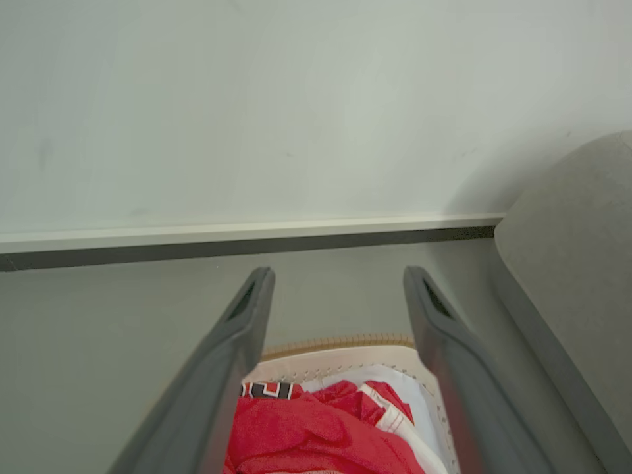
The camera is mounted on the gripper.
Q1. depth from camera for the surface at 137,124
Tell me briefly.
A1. The surface at 137,124 appears at a camera distance of 14 inches.

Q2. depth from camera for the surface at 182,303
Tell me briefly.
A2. The surface at 182,303 appears at a camera distance of 19 inches.

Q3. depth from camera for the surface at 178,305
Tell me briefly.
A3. The surface at 178,305 appears at a camera distance of 19 inches.

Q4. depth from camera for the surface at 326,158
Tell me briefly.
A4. The surface at 326,158 appears at a camera distance of 18 inches.

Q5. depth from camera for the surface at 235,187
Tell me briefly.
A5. The surface at 235,187 appears at a camera distance of 18 inches.

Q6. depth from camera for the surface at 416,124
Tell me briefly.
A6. The surface at 416,124 appears at a camera distance of 18 inches.

